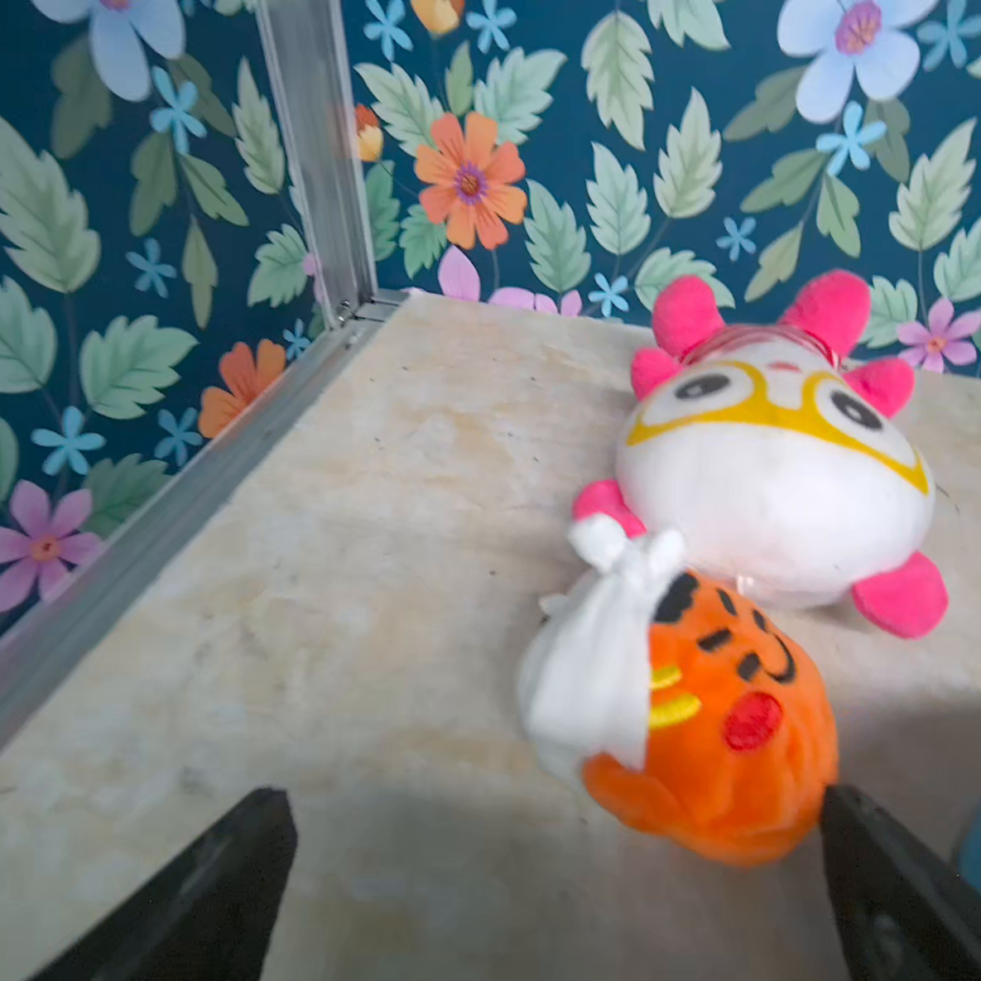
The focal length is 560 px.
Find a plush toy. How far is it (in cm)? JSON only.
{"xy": [764, 457], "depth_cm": 19.3}
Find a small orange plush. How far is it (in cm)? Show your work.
Location: (742, 747)
Opposite edges: (677, 841), (777, 629)
Apparent span = √((777 − 677)² + (841 − 629)²) = 234 px
True span ≈ 6.0 cm
Distance = focal length × true span / apparent span = 560 × 6.0 / 234 = 14.4 cm
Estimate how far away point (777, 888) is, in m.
0.167
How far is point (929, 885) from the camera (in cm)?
7.0
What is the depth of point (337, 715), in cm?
19.7
